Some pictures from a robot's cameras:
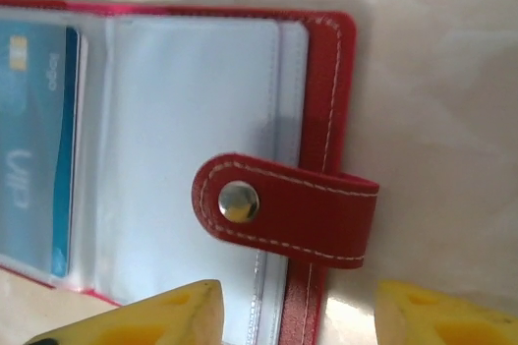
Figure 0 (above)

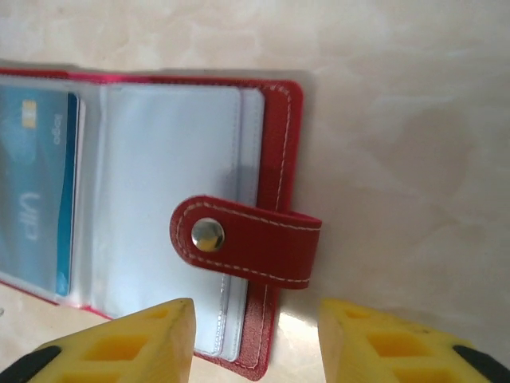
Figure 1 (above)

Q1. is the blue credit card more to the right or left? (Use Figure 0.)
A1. left

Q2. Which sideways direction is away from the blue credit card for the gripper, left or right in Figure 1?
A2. right

